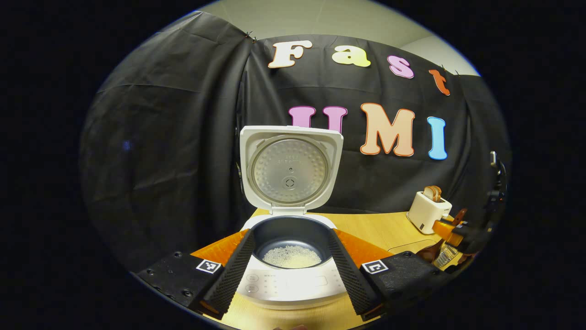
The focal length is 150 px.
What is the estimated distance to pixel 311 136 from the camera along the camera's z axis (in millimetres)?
298

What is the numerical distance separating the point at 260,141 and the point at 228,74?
63.9 cm

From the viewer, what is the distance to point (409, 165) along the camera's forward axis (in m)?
0.59

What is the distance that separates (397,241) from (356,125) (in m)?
0.61

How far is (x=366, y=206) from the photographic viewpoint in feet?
2.32

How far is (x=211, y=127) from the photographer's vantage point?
56.9 centimetres

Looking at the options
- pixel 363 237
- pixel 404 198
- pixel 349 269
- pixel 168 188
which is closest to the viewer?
pixel 349 269

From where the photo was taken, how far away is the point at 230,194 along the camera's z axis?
703mm

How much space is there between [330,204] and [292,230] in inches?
17.66

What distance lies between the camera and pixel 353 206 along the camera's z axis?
2.389ft

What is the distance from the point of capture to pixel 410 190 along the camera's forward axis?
607 millimetres

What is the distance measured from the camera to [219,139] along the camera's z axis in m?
0.62

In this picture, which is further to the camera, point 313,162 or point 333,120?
point 333,120

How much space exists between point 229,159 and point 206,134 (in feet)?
0.63

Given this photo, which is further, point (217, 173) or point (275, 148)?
point (217, 173)

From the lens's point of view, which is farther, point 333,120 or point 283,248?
point 333,120

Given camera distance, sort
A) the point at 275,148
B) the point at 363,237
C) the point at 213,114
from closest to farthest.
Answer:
the point at 275,148, the point at 363,237, the point at 213,114

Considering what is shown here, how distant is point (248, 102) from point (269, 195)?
0.60 meters

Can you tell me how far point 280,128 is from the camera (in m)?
0.29

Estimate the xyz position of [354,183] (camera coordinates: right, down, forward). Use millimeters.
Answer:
(326, 91, 703)

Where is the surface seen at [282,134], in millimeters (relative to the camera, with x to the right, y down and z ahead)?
(-18, -79, 295)

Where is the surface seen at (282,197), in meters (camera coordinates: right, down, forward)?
(-0.024, 0.085, 0.362)

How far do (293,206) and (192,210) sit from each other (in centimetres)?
41.2
